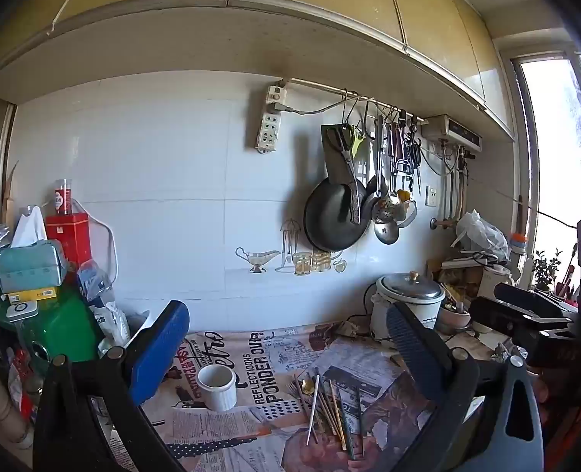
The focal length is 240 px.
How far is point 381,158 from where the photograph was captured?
2.179 ft

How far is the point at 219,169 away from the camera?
610 mm

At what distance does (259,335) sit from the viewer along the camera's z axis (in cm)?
69.3

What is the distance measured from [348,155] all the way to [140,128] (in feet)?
1.944

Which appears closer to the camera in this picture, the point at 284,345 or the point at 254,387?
the point at 254,387

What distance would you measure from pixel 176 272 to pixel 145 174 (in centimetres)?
29.1

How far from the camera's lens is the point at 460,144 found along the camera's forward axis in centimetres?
75.7

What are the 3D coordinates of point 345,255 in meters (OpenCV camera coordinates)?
(0.187, 0.065, 0.791)

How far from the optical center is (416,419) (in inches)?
15.14

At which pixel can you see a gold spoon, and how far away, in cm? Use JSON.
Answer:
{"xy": [308, 386], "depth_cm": 53.6}

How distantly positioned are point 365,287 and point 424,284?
227 millimetres

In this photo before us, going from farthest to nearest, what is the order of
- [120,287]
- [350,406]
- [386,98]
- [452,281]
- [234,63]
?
[452,281], [386,98], [120,287], [234,63], [350,406]

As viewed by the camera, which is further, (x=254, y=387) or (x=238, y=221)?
(x=238, y=221)

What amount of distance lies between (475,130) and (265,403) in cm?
125.4

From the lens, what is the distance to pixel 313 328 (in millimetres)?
765

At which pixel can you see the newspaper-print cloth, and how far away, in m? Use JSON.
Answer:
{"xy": [249, 430], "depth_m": 0.380}

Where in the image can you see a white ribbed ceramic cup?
[217, 386]

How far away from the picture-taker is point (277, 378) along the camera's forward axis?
568 mm

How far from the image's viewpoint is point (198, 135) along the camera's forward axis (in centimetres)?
57.2

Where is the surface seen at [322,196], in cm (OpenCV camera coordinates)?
(8.9, -10.8, 64.2)
